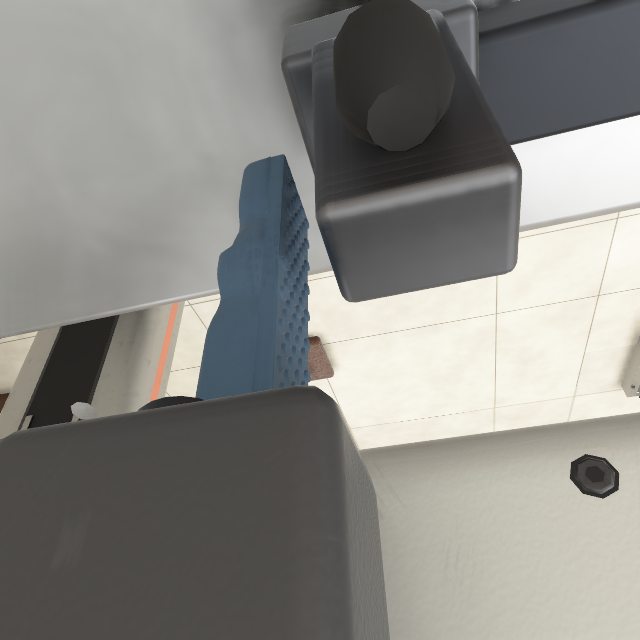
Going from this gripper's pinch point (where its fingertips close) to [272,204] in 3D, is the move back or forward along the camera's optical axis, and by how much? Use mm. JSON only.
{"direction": "back", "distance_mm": 21}

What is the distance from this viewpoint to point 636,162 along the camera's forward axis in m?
0.221

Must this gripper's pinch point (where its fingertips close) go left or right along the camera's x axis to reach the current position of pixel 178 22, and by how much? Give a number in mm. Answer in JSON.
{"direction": "left", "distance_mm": 45}

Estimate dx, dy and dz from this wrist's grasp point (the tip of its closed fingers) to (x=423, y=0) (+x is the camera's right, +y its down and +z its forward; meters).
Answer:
(0.035, -0.056, 0.009)

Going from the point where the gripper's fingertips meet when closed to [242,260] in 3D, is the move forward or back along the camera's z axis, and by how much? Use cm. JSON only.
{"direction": "back", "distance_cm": 3.3}

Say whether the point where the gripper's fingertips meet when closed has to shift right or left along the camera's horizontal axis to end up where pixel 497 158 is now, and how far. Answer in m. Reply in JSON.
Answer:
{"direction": "right", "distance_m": 0.035}

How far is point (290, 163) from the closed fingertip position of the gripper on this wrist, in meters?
0.092

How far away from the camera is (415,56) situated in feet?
0.266

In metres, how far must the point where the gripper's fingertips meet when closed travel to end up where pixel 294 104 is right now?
0.035

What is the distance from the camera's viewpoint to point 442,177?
0.272 ft

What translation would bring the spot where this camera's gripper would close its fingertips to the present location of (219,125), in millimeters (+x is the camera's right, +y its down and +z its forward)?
(-36, -45, 71)

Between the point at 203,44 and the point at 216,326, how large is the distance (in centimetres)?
13.8

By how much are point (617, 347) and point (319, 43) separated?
1.879 meters

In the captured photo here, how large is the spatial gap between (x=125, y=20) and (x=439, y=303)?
1404 mm

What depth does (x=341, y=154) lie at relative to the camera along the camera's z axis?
9.5 centimetres

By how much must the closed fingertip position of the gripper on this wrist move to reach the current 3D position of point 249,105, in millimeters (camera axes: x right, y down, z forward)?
(-23, -50, 65)

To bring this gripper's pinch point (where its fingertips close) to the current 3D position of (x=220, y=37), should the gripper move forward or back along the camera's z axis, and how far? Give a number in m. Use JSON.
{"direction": "forward", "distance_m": 0.046}

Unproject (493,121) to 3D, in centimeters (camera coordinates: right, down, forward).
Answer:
(3.2, -3.6, 9.0)

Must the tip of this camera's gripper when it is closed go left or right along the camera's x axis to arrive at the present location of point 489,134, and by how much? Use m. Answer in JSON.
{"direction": "right", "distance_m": 0.035}

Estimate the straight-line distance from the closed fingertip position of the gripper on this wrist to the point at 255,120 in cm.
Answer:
8.7
